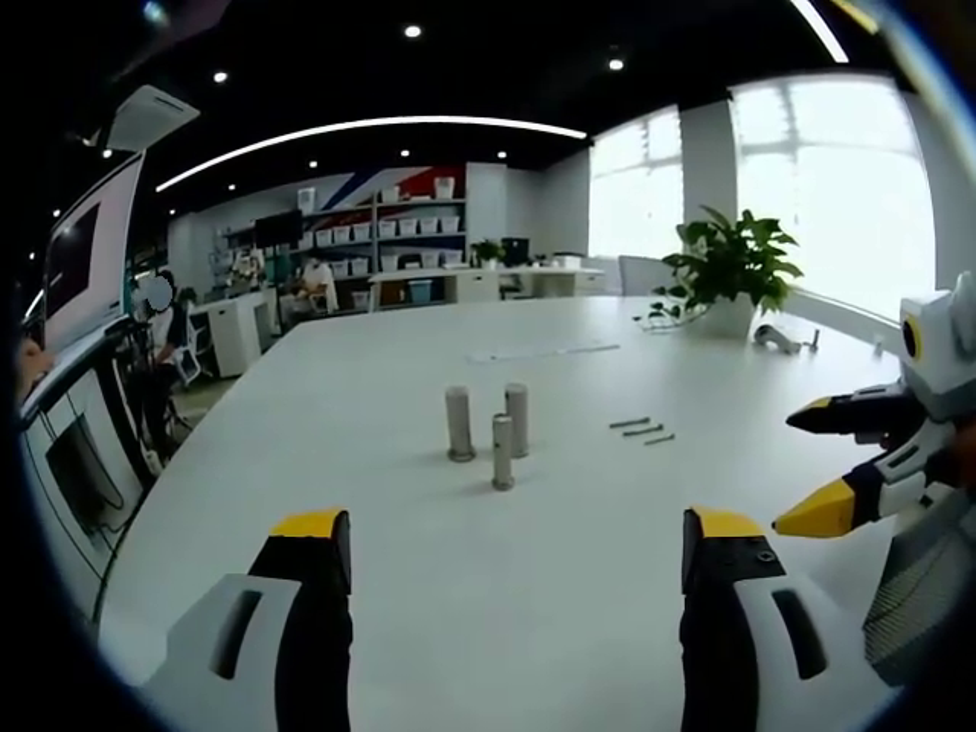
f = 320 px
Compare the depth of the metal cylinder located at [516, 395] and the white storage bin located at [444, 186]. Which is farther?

the white storage bin

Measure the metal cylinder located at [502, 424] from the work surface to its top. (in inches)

2.3 inches

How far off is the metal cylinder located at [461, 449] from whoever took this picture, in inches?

10.9 inches

